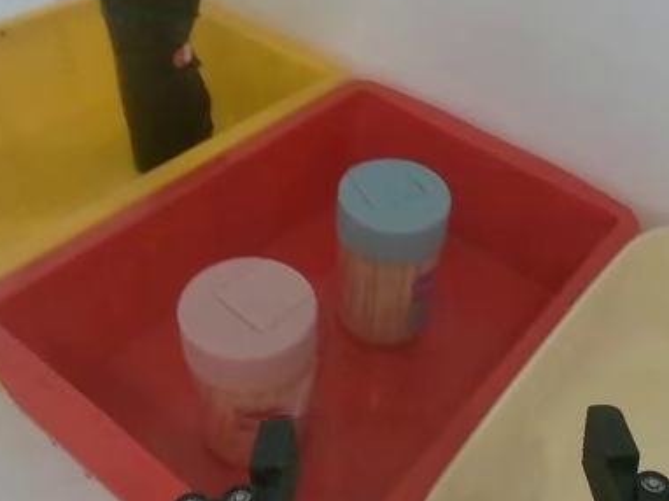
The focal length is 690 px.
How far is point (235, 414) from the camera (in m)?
0.259
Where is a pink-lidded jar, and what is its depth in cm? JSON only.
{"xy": [251, 307], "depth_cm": 24.9}
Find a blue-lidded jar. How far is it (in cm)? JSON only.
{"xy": [394, 202], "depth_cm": 29.8}
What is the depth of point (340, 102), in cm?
37.4
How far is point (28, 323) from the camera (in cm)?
27.0
